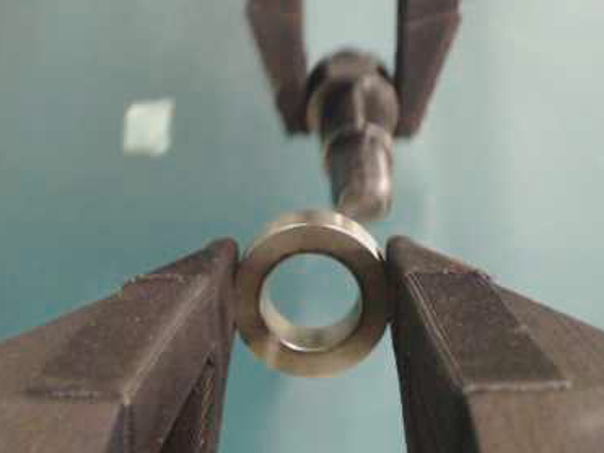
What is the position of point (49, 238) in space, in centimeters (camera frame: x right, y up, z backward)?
(-6.6, -0.3, -27.3)

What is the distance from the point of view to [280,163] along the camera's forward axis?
29.3cm

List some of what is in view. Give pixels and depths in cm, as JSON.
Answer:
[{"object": "washer", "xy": [313, 292], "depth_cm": 27.4}, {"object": "scrap", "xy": [148, 124], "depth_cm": 29.3}]

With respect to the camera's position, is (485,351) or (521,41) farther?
(521,41)

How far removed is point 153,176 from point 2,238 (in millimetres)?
43

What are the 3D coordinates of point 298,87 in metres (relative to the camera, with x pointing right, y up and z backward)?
(-0.001, 0.026, -0.192)

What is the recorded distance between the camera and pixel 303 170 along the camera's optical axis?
29.2 cm

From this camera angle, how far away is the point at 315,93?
0.191 metres

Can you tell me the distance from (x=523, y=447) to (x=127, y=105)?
23.4 centimetres

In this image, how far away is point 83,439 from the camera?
0.079 metres

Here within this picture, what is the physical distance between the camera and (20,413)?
8.2cm

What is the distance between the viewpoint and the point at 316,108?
0.620 feet

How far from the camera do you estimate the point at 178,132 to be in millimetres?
293

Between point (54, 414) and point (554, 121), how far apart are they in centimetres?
25.4

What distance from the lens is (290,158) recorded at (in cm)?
29.4

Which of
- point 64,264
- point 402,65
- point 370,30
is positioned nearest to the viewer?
point 402,65

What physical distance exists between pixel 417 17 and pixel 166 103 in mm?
125
